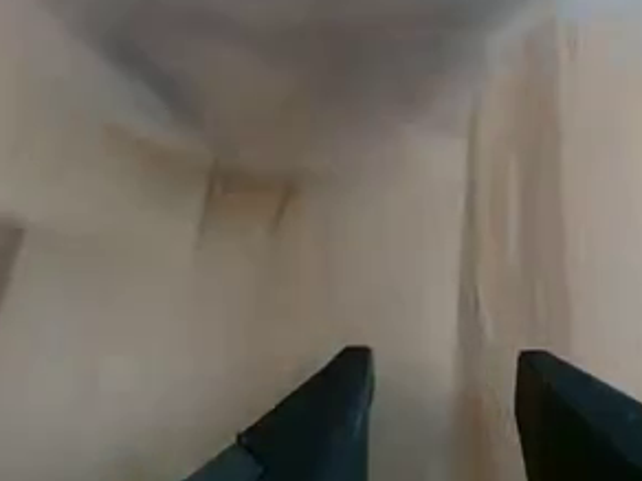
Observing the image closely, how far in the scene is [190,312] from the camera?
0.116 metres

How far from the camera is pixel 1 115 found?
12.5 cm

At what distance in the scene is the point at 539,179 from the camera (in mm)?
124

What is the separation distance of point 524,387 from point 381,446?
2.4 cm

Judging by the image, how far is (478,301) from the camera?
4.56 inches

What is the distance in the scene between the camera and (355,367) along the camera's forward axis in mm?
96

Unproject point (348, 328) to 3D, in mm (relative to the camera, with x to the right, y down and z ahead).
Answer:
(5, 14, 116)

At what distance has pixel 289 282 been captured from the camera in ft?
0.387

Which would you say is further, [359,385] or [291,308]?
[291,308]

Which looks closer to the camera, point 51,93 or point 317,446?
point 317,446

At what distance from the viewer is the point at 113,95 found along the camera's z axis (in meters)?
0.127

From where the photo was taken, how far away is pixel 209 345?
0.115 m

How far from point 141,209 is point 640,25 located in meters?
0.101

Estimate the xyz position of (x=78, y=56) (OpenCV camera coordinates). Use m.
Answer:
(-0.042, -0.032, 0.128)

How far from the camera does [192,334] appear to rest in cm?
11.5

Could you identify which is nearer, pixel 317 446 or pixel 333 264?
pixel 317 446

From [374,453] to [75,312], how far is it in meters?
0.052

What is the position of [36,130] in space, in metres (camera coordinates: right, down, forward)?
(-0.047, -0.018, 0.124)
